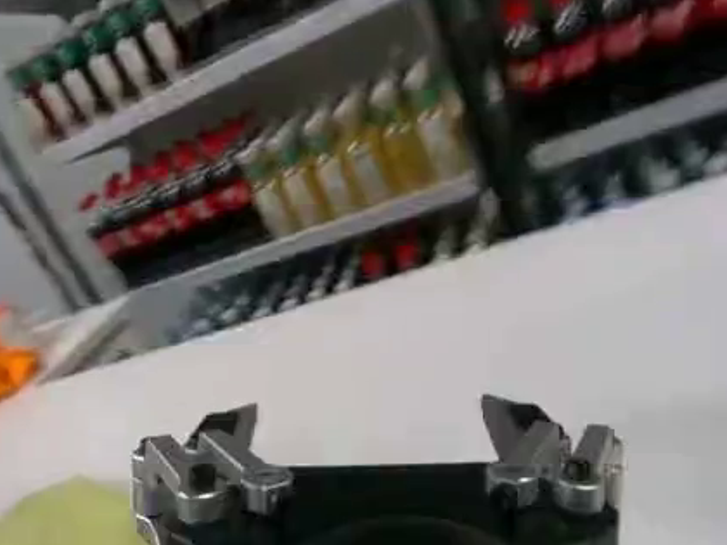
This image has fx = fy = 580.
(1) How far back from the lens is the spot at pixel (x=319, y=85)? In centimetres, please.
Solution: Roughly 136.4 centimetres.
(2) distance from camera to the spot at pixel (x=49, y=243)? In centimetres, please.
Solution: It's 210.8 centimetres away.
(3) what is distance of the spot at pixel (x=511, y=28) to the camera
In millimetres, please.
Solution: Looks like 965 millimetres.
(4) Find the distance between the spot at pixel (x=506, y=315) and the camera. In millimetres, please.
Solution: It's 458 millimetres away.
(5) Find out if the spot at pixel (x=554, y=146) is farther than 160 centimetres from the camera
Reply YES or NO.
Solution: NO
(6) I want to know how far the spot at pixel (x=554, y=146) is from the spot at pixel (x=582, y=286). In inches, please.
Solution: The distance is about 23.7 inches.
